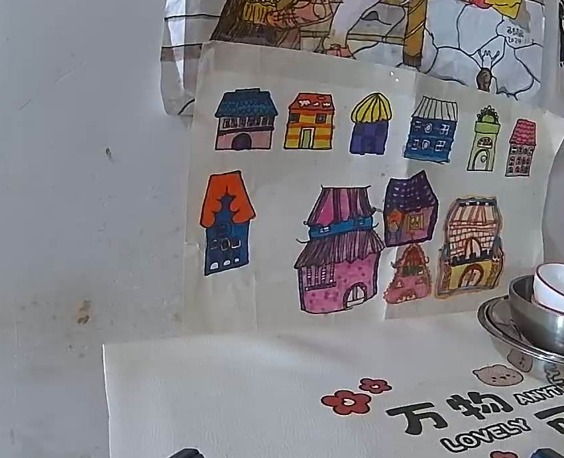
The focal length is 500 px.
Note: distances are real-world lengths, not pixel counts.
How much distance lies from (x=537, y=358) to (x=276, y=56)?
30.4 cm

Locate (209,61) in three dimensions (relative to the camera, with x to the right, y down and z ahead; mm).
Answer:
(-58, -130, 366)

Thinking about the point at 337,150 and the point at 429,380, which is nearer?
the point at 429,380

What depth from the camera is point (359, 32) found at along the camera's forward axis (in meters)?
0.396

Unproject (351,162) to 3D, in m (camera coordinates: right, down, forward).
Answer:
(0.057, -0.057, 0.415)

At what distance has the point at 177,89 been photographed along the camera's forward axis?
363 millimetres

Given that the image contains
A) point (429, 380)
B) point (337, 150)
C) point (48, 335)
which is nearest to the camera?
point (429, 380)

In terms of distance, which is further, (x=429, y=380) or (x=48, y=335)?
(x=48, y=335)

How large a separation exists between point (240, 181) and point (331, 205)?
7.9cm

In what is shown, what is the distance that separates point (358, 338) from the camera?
400 millimetres

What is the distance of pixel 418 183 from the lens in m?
0.436

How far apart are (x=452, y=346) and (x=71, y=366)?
318 millimetres

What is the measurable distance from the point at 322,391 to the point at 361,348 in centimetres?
7.7

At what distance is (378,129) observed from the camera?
0.416 m

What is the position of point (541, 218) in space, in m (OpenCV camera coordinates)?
(0.281, -0.021, 0.493)

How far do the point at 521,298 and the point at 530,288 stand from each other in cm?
5.3

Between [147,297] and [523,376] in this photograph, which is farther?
[147,297]

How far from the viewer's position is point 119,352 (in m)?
0.359

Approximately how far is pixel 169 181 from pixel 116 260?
2.83 inches

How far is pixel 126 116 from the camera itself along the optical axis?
1.168 ft

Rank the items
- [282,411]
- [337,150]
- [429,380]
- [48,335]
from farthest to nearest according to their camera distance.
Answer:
[337,150] > [48,335] > [429,380] > [282,411]

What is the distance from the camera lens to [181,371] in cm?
33.8

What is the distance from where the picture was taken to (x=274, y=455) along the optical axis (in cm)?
24.4
